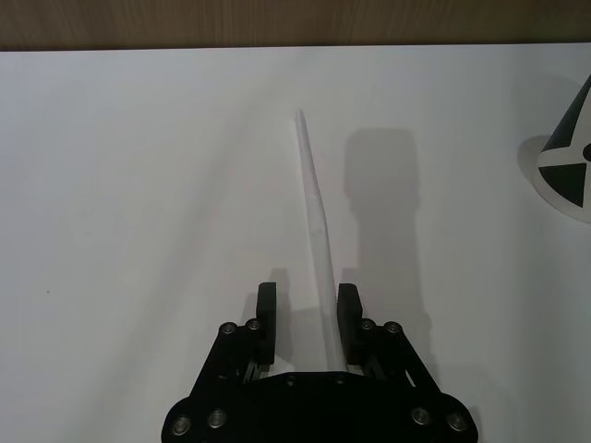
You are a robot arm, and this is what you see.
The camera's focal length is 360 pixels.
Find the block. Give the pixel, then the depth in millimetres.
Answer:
not in view
Need depth of the point at 302,265 from the camera. (Unit: millimetres) No need to be exact. Number only.
Answer:
198
need distance the point at 587,181 to the straw seen at 314,204
(Unit: millimetres) No need to be exact. Number only.
Answer:
163
Please report the distance between the lens and the point at 133,426. (Unit: millimetres) No need to be exact. Number only.
Answer:
144
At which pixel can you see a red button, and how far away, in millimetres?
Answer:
not in this picture
